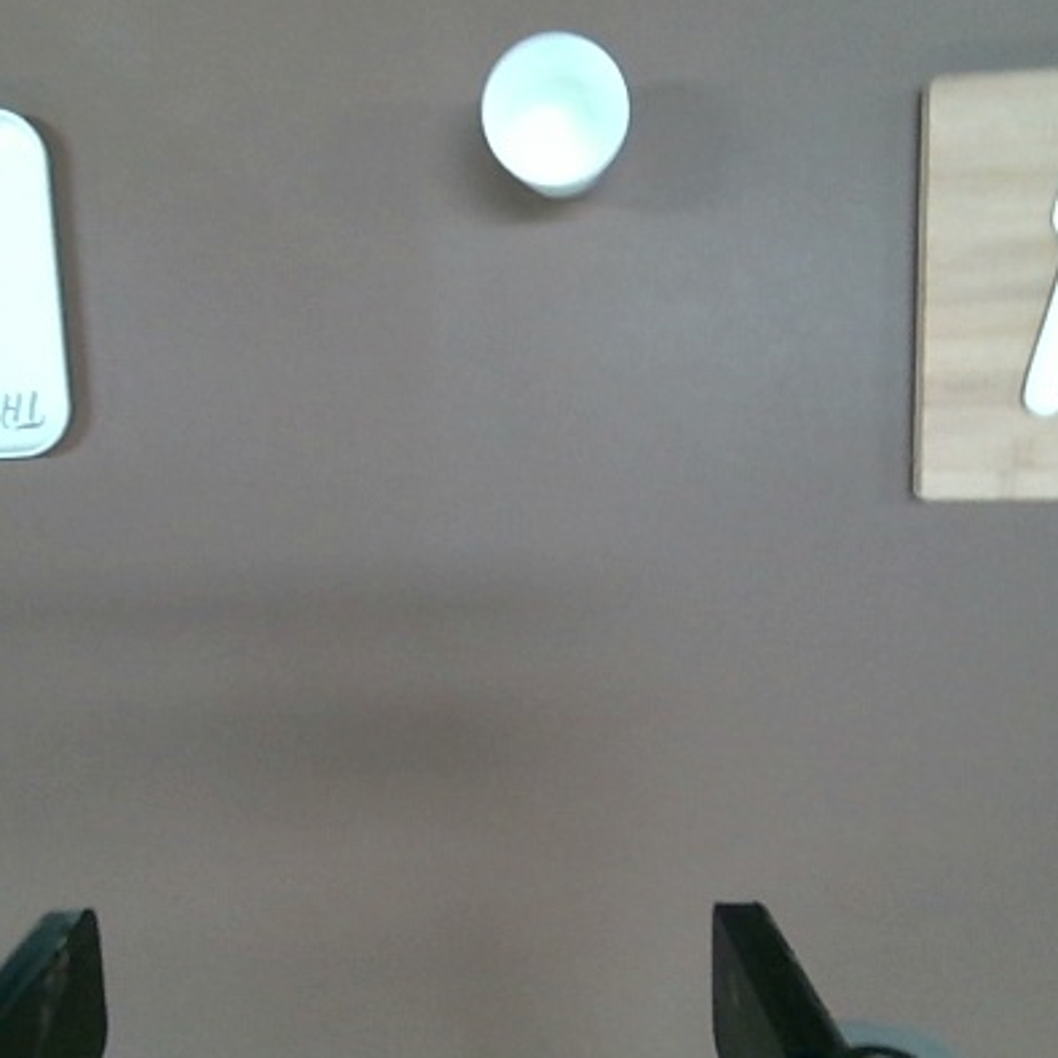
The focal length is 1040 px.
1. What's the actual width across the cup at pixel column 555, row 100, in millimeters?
77 millimeters.
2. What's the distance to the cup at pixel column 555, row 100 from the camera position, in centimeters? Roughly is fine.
56 centimeters.
